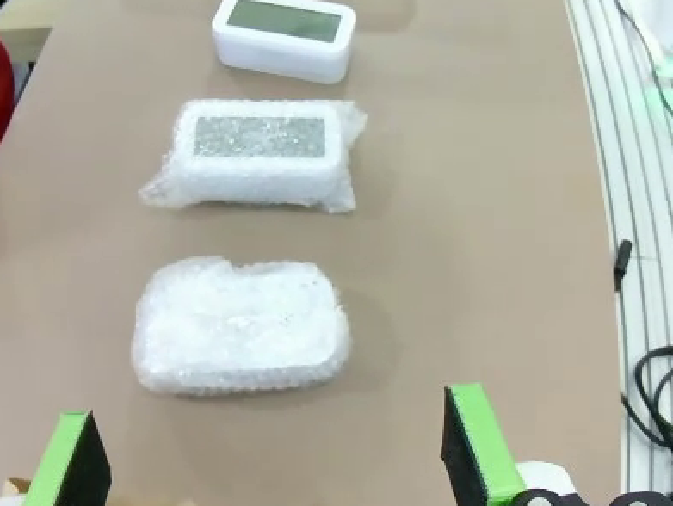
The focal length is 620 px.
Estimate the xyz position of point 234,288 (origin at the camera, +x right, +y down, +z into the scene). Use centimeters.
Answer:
(-7.2, 2.5, 44.2)

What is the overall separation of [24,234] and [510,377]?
1.450 ft

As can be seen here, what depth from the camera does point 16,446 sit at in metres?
0.44

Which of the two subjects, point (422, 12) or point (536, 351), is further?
point (422, 12)

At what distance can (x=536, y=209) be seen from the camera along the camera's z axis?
0.56 metres

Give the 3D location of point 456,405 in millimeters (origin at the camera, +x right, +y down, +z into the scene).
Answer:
(26, 33, 131)

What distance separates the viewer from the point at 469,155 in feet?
1.90

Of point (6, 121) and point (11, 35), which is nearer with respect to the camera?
point (6, 121)

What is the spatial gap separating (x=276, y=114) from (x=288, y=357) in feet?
0.70

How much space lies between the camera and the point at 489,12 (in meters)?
0.67

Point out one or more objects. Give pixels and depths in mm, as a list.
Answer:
- dark printed label (260, 136): 510 mm
- bare white clock (286, 33): 577 mm
- plain bubble-wrapped clock (240, 326): 431 mm

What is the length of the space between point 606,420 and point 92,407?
419 millimetres

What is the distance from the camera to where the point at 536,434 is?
0.47m

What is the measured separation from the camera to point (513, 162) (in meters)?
0.58

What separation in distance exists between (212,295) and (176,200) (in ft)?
0.40

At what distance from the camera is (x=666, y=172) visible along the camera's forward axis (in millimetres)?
755

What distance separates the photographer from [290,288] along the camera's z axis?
451 mm

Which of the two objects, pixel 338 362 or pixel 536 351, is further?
pixel 536 351
